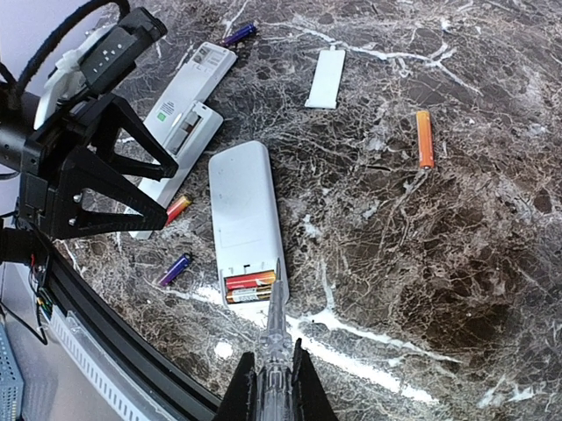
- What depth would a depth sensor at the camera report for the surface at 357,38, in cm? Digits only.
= 23.3
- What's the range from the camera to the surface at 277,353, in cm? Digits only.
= 8.8
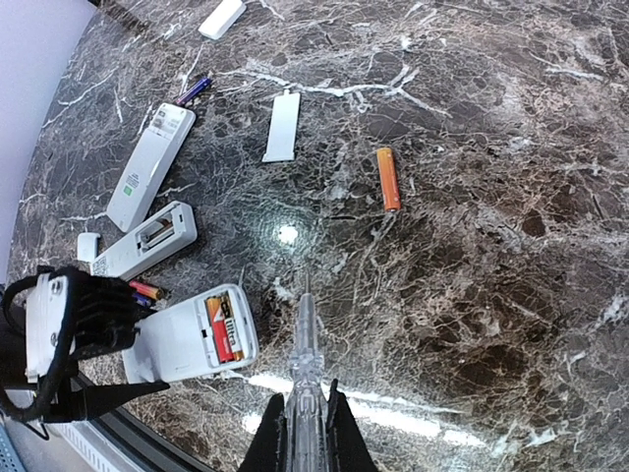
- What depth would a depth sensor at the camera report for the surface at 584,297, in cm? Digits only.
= 15.4
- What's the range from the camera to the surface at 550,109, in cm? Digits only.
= 17.8
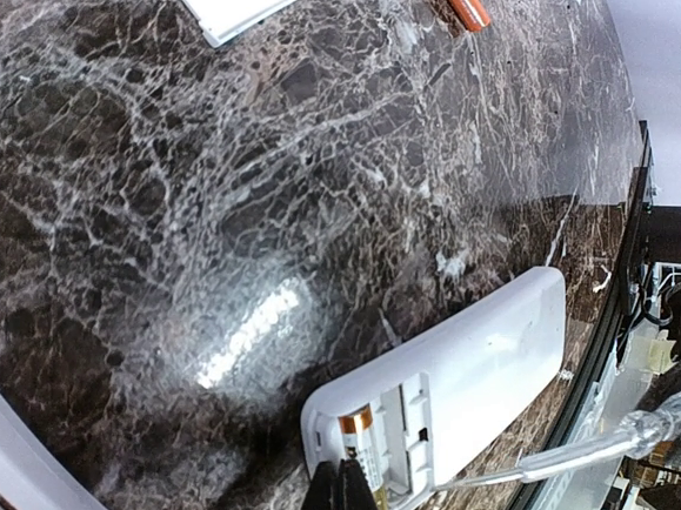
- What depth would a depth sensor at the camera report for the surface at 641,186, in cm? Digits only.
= 37.4
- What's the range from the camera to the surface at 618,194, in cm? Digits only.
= 30.4
